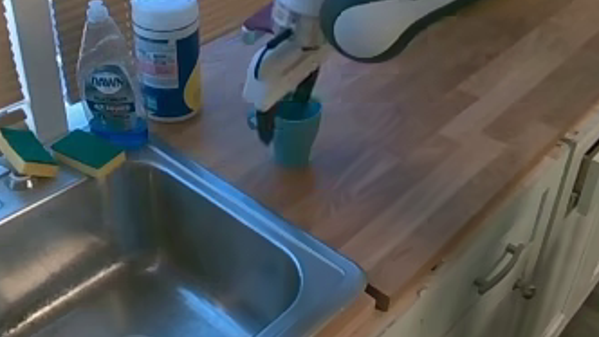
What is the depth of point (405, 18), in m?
0.75
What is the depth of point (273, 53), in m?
0.90
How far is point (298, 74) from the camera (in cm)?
96.7
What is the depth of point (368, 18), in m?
0.76
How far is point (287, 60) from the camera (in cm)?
91.2
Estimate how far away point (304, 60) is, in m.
0.96
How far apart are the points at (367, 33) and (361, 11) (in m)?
0.02
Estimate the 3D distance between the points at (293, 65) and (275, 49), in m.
0.05
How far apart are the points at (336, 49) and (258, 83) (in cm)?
14.1
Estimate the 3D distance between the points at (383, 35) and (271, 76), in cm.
17.7
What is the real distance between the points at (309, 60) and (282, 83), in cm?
6.4
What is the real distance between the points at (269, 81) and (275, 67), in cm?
2.0
